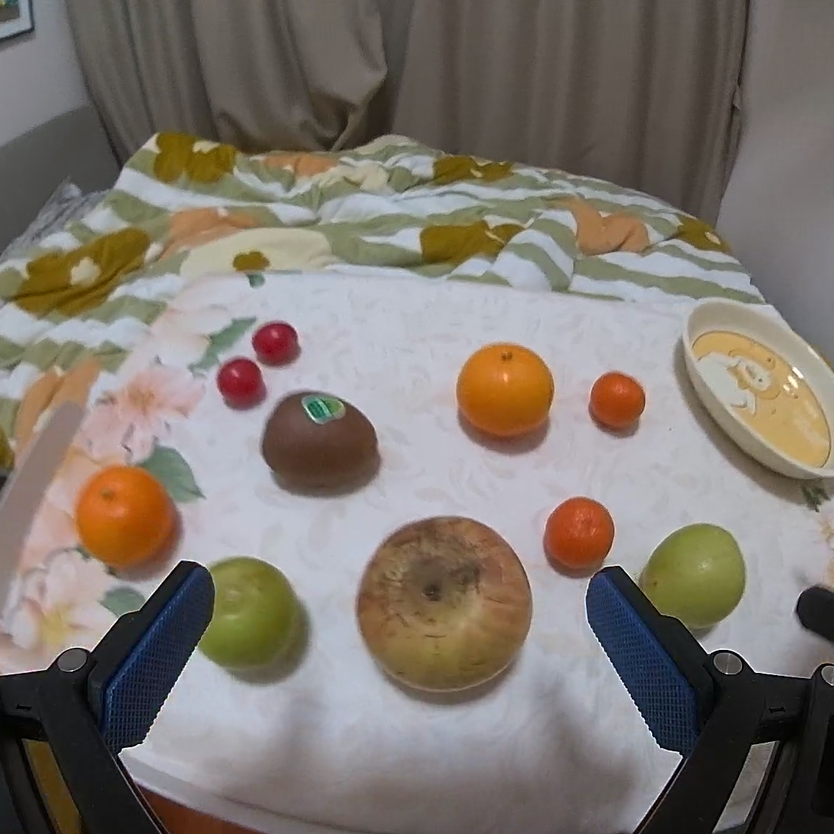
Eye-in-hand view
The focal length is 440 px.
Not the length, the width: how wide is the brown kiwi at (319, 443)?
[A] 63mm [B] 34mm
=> [A] 63mm
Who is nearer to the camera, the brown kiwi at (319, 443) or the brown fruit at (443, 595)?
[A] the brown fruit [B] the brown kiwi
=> [A] the brown fruit
